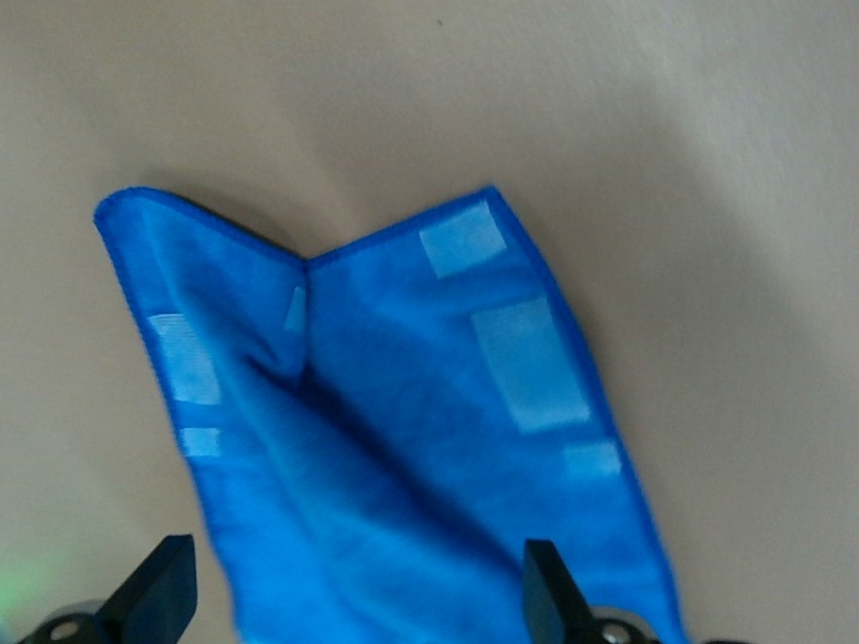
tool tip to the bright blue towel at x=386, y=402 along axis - 9.0 centimetres
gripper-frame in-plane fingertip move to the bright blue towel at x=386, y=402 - right: 0.5 centimetres, up: 2.5 centimetres
